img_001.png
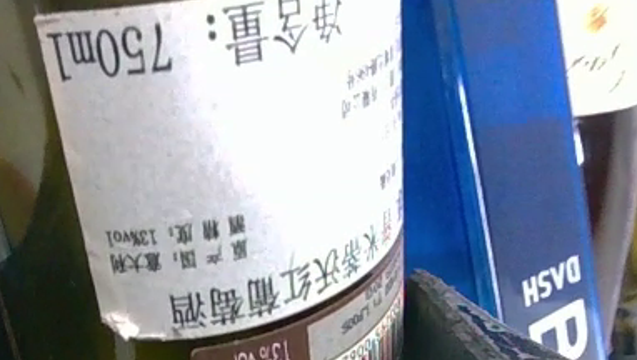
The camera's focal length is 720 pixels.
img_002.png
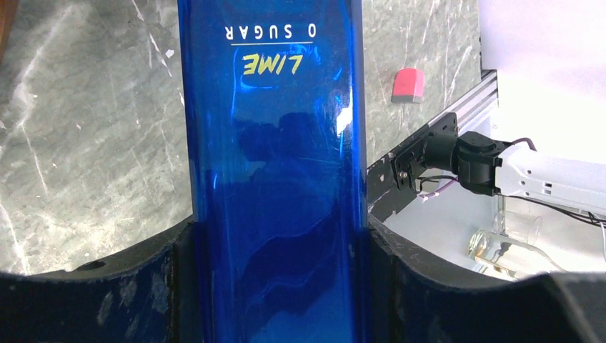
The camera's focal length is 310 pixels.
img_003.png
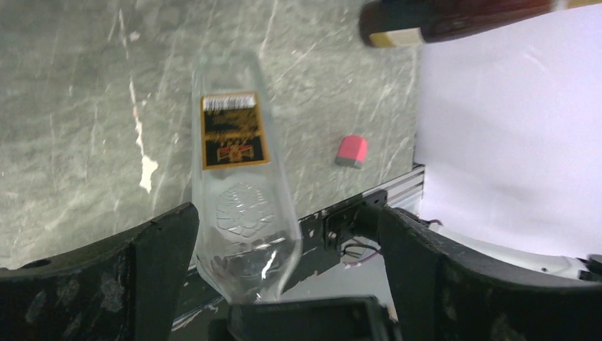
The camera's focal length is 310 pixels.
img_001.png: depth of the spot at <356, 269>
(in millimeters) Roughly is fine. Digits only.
107
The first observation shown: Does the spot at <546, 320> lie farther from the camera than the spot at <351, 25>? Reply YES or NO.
YES
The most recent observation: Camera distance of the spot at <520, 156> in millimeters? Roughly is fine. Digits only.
628
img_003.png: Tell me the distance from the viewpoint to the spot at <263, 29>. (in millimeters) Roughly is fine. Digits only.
377
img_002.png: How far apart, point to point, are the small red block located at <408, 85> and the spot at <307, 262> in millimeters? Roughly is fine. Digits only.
455
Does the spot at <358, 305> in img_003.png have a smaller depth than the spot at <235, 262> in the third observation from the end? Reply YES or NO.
NO
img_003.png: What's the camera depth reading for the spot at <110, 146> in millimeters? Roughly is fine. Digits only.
286
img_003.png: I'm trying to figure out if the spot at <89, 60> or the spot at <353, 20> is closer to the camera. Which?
spot at <89, 60>
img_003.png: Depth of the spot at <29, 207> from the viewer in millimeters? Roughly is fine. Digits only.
253
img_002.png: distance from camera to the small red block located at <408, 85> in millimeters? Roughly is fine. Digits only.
474
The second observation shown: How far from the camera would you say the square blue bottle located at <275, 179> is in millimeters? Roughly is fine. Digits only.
109
